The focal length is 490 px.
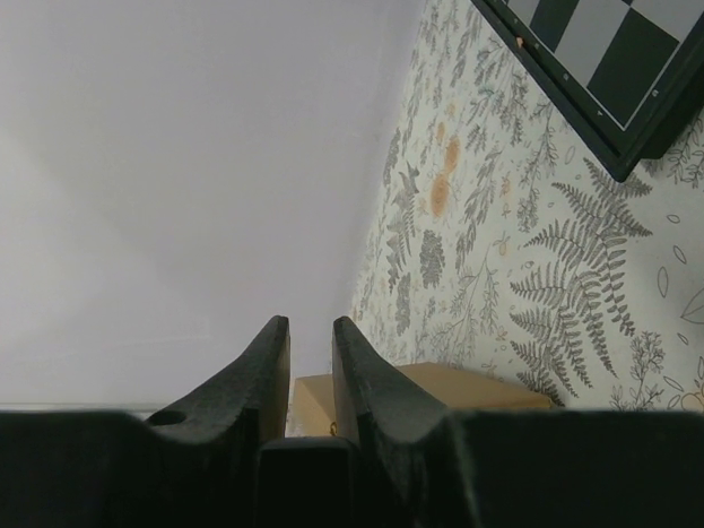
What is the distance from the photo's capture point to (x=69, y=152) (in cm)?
59.4

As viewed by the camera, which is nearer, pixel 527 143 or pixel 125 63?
pixel 527 143

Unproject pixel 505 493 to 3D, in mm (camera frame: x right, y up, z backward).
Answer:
(9, -14, -30)

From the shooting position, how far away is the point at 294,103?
59.7 cm

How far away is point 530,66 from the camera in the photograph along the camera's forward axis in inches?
10.81

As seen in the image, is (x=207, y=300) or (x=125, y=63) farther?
(x=207, y=300)

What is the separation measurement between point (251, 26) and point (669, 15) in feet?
1.462

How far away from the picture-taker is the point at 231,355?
0.896 m

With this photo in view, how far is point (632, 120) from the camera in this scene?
0.673ft

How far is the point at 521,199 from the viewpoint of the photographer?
320 mm

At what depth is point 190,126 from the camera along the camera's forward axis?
0.595 m

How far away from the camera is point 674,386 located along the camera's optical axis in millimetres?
205

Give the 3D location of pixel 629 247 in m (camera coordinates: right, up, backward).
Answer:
(0.126, 0.008, -0.231)

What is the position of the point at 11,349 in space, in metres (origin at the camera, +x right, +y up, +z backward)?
(-0.602, -0.152, -0.813)

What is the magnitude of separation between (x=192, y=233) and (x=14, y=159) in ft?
0.801

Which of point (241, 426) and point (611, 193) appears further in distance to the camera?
point (611, 193)

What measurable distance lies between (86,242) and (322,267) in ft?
1.168

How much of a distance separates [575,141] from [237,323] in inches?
26.65

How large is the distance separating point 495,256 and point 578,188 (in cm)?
9.1

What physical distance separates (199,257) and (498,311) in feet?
1.690

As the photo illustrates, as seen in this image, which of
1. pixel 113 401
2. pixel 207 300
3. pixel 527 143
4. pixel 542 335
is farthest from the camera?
pixel 113 401

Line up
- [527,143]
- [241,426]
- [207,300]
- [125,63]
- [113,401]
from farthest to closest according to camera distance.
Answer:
[113,401] → [207,300] → [125,63] → [527,143] → [241,426]

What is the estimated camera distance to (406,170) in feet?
1.813
